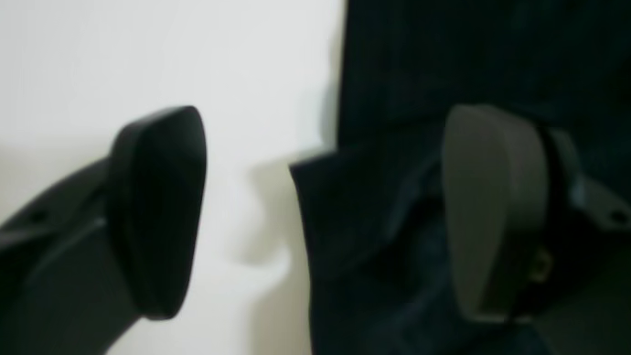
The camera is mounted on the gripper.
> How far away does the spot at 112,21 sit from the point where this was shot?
21.7 cm
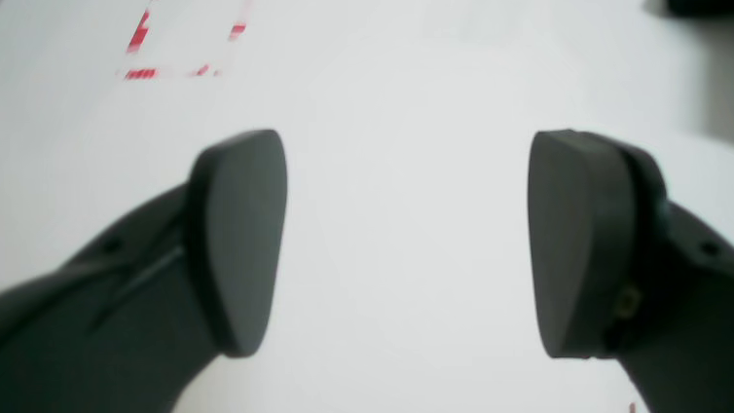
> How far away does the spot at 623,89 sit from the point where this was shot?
24.5 cm
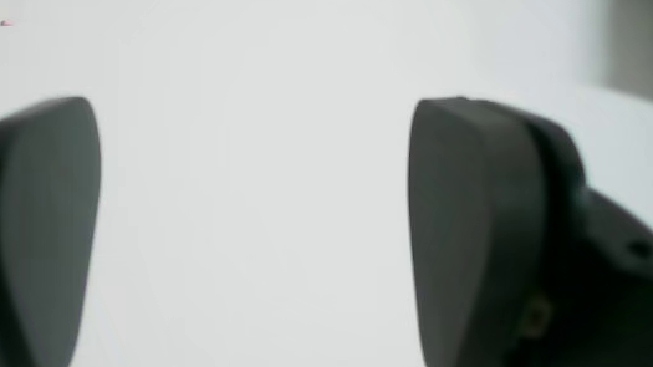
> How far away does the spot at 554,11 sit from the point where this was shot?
27.7 cm
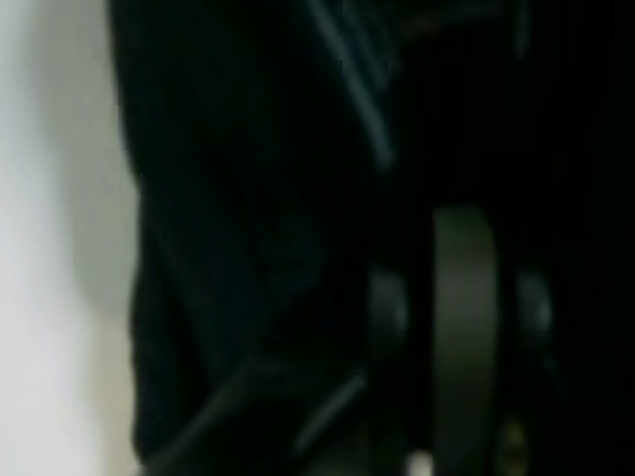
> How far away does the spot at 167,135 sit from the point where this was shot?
11.5 cm
